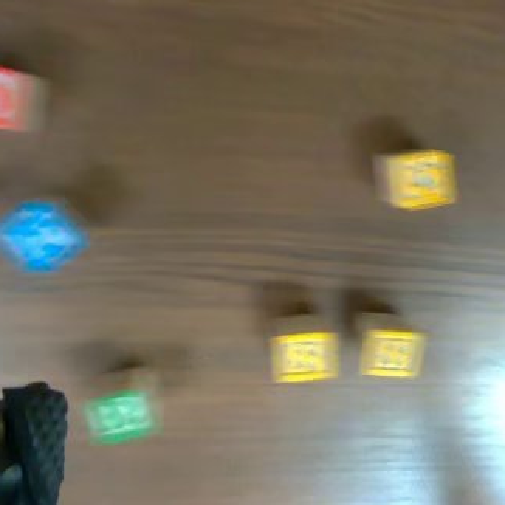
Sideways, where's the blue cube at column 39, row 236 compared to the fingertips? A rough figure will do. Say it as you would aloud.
left six inches
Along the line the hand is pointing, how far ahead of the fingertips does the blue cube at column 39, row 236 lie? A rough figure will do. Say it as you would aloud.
seven inches
